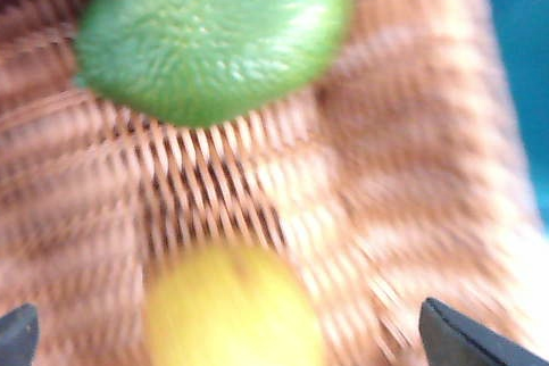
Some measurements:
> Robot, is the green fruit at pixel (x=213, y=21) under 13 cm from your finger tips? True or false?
True.
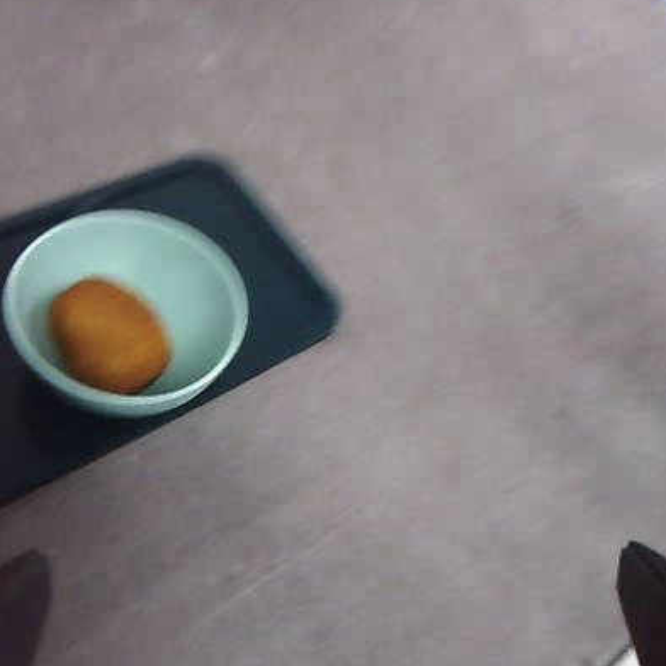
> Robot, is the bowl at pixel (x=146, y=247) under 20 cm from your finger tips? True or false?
False.
